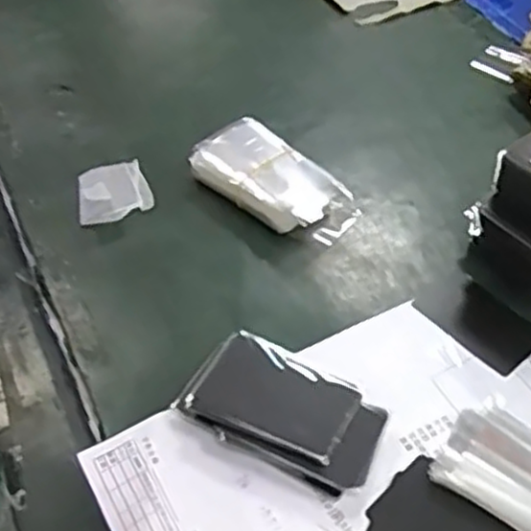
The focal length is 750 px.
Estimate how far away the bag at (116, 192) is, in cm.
57.7
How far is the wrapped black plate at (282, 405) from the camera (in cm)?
44.4
